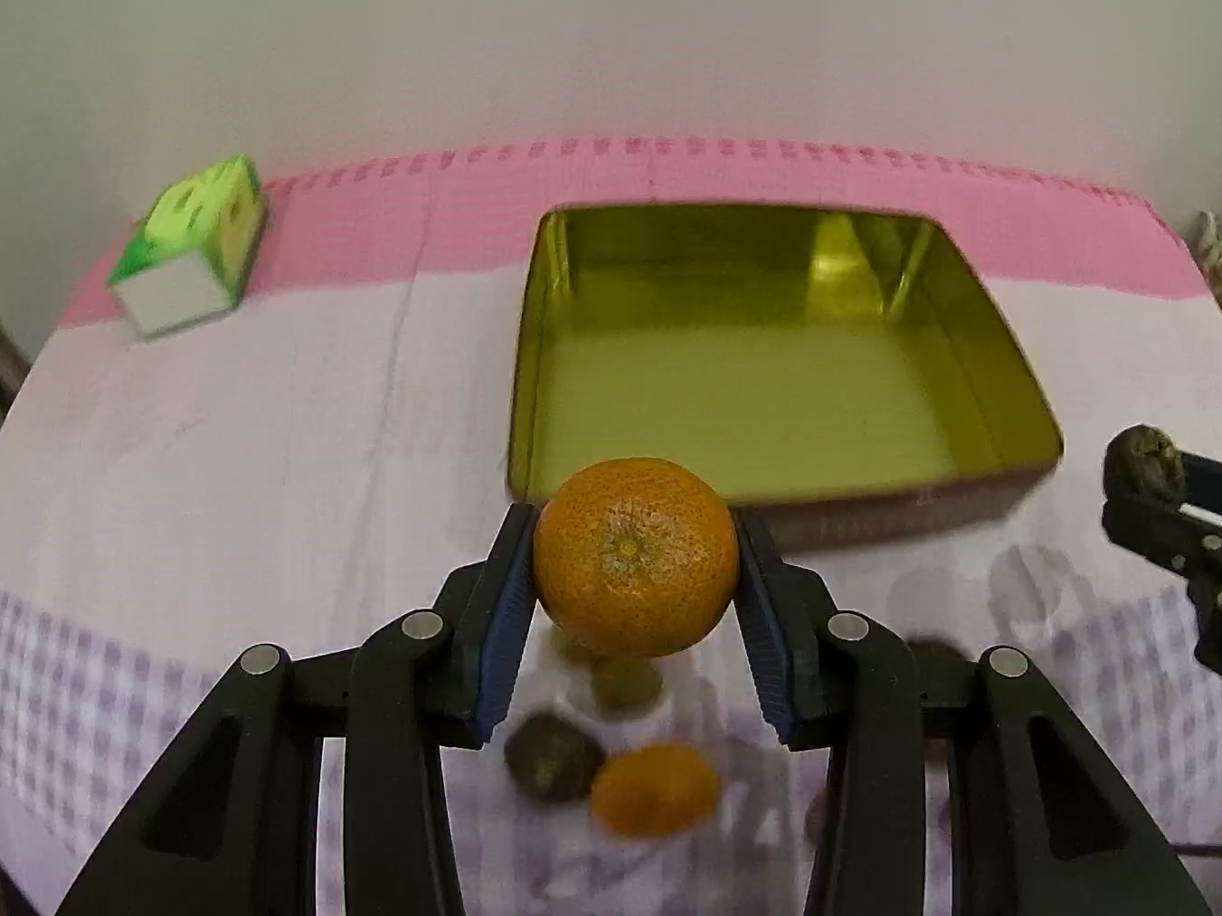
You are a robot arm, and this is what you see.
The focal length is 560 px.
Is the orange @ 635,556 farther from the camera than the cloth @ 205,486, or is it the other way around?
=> The cloth.
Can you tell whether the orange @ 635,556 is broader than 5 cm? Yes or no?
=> No.
